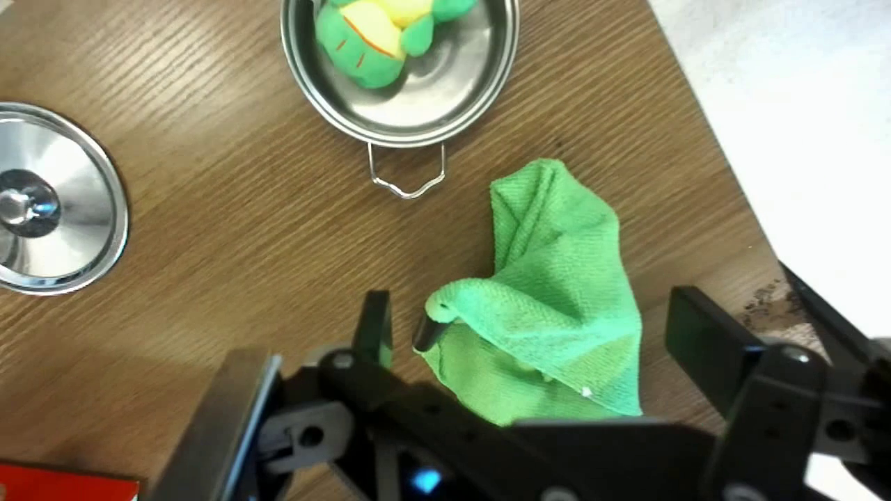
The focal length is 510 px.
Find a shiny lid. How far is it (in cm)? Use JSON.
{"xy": [76, 201], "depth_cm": 25.5}
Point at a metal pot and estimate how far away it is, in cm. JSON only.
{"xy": [438, 91], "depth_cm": 24.8}
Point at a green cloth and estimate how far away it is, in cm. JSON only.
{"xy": [557, 299], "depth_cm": 21.2}
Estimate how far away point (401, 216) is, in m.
0.267
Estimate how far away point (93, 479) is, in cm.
29.9
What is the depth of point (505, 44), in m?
0.224
